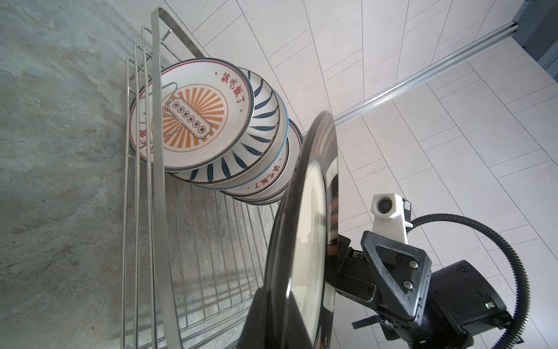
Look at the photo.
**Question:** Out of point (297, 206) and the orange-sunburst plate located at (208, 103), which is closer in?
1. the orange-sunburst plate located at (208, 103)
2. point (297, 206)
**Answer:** 2

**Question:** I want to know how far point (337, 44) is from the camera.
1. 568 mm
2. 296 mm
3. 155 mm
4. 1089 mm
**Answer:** 1

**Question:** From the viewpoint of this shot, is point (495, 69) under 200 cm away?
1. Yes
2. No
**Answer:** 1

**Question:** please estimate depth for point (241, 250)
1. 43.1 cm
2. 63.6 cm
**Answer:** 1

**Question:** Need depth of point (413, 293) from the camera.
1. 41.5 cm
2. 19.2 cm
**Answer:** 2

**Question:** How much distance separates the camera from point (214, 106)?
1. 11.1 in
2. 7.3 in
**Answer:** 1

